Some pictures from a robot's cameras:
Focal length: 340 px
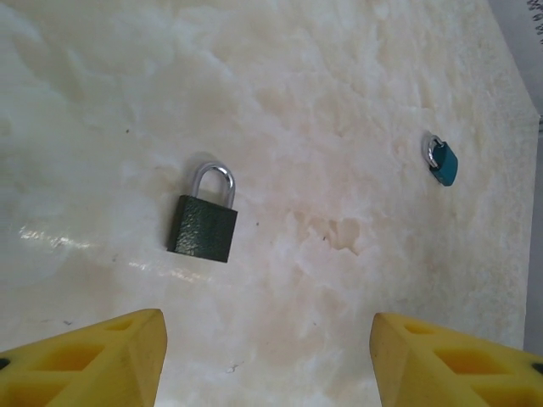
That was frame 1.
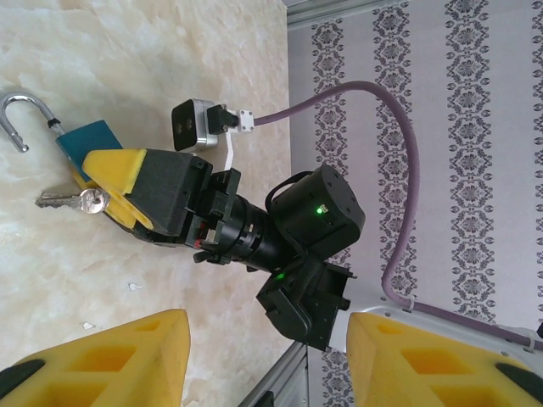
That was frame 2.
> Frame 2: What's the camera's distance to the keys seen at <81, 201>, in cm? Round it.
24 centimetres
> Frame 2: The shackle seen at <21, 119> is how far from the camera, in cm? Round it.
22 centimetres
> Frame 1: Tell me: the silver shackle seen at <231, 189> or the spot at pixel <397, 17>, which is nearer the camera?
the silver shackle seen at <231, 189>
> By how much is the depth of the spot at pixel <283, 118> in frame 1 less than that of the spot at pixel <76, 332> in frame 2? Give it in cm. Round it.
4 centimetres
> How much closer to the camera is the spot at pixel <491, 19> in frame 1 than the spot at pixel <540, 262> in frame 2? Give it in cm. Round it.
9 centimetres
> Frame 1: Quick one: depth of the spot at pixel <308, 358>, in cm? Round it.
23 centimetres
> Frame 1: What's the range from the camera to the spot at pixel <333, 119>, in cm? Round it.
25 centimetres
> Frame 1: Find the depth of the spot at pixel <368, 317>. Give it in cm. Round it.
28 centimetres
